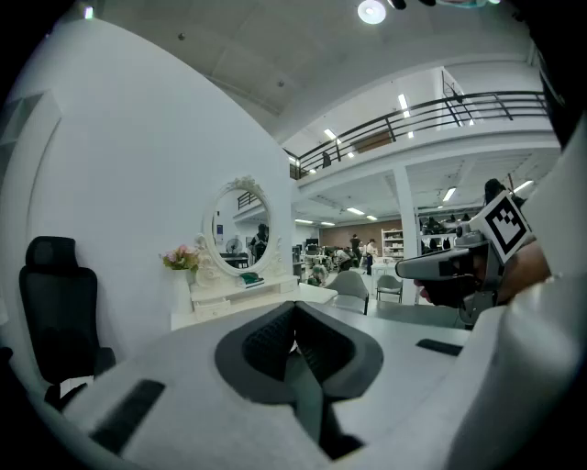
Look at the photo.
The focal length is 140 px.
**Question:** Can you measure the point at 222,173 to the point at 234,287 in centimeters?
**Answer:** 77.1 centimetres

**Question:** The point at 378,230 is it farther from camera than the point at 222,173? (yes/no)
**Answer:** Yes

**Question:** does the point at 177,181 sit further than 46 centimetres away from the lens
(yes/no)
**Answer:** Yes

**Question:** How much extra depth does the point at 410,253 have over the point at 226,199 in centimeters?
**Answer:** 99.1 centimetres

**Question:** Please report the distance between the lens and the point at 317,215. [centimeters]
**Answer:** 498.4 centimetres

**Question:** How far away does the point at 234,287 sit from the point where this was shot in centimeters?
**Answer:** 80.7 centimetres

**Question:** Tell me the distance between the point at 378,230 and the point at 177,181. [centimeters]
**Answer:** 635.5 centimetres

